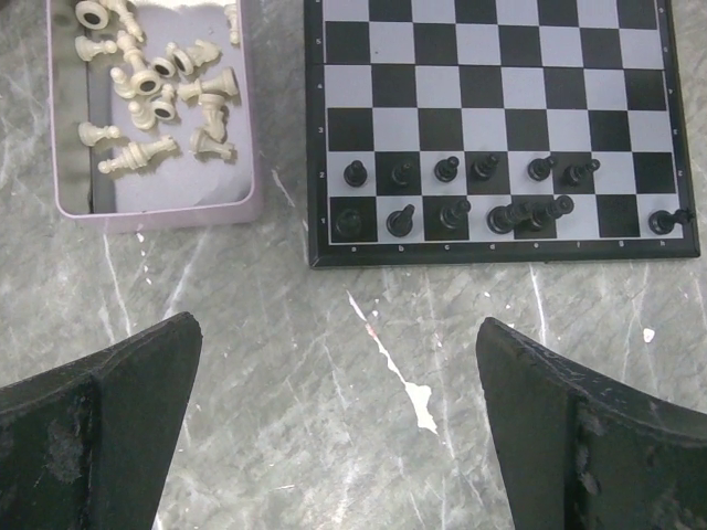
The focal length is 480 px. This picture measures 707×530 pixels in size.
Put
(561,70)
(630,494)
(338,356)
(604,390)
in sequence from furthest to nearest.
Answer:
1. (561,70)
2. (338,356)
3. (604,390)
4. (630,494)

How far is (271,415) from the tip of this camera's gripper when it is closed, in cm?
19.4

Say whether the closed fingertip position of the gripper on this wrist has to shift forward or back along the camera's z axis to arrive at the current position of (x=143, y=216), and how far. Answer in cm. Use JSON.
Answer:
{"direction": "forward", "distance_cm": 13.4}

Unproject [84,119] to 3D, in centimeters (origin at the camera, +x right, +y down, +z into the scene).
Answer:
(-18.1, -9.8, 32.0)

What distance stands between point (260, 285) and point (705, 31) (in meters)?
0.406

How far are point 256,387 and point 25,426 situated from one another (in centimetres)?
25.4

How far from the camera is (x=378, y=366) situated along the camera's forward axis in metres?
0.327

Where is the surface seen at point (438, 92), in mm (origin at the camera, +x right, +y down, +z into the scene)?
(60, -122, 337)

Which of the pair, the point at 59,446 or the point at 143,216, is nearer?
the point at 59,446

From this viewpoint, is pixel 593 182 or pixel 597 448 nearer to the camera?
pixel 597 448

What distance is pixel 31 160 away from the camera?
0.324 m

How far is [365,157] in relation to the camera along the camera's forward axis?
1.072ft

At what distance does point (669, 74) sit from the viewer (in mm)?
355

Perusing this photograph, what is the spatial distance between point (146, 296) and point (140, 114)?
121 millimetres

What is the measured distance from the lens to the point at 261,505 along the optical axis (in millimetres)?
310

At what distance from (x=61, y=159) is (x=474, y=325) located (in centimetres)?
28.5

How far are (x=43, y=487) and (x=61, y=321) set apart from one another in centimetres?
27.8

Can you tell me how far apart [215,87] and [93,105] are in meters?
0.086

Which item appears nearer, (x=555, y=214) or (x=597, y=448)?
(x=597, y=448)

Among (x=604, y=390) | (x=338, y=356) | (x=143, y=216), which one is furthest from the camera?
(x=338, y=356)

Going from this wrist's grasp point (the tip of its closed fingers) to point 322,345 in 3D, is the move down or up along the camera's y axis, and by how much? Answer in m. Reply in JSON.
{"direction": "down", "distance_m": 0.036}

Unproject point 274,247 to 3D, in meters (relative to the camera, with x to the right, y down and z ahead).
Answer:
(-0.055, -0.012, 0.331)

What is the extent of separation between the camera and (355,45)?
1.102 feet

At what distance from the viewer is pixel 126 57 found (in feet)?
1.057

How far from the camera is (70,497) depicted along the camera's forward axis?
0.270 ft

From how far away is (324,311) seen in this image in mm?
329

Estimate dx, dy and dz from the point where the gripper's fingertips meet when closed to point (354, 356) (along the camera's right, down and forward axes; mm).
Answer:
(6, 44, 178)
